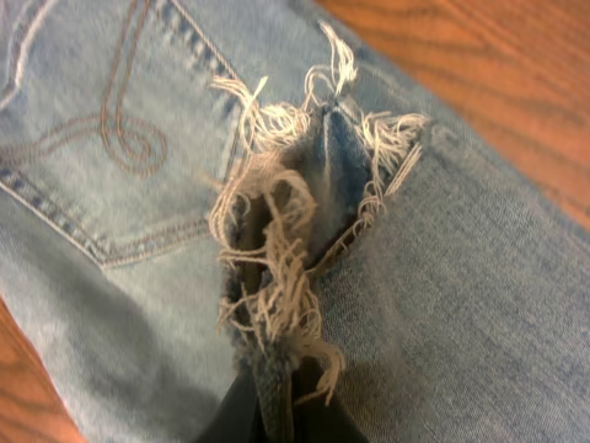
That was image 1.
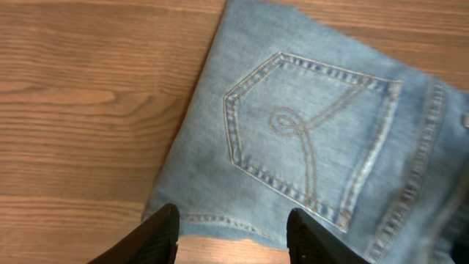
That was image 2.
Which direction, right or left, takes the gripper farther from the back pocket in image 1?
right
